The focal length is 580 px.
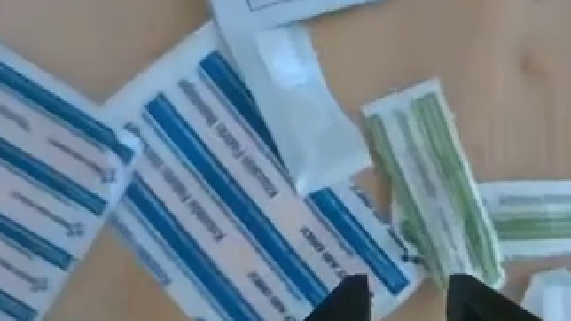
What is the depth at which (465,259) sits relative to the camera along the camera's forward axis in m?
0.152

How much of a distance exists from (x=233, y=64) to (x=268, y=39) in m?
0.011

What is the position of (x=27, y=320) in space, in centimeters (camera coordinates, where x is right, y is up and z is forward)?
(-6.3, -4.0, 15.0)

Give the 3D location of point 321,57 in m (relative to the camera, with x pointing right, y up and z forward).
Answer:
(0.010, 0.027, 0.159)

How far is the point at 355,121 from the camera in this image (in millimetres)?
156

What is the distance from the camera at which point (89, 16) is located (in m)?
0.160

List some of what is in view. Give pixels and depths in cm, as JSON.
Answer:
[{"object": "scattered packets", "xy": [252, 203], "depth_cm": 15.4}, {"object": "green-striped strip", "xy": [433, 183], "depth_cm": 15.4}]

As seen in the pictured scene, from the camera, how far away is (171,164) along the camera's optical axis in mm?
155

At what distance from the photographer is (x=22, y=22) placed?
6.29 inches

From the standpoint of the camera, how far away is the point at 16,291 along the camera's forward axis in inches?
5.93

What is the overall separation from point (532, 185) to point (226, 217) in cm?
8.5

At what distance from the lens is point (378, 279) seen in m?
0.151

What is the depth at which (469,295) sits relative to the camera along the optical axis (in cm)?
9.6

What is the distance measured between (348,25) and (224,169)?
0.168 ft
